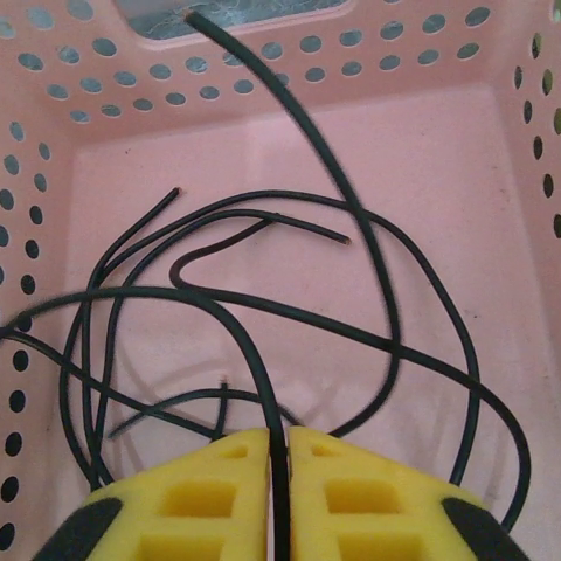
1. Where do I need to move, side to side and up and down, to be pointing at the pink basket at (487, 123)? Measure in centimeters.
8.4 cm to the right, 4.8 cm up
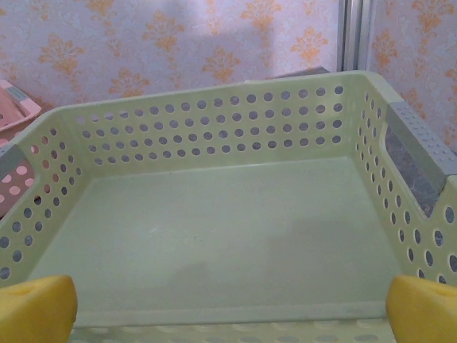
2. Where do I need to move, side to side and up and down, to be pointing at the grey strip at (432, 156)? Measure in centimeters.
9.8 cm to the right, 1.4 cm up
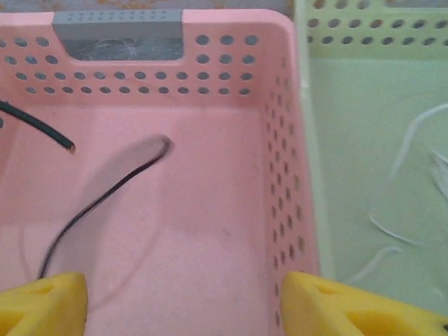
3. Where do I need to move, side to side and up and down, to be pointing at the green basket at (381, 60)? Measure in centimeters.
15.8 cm to the right, 2.5 cm up
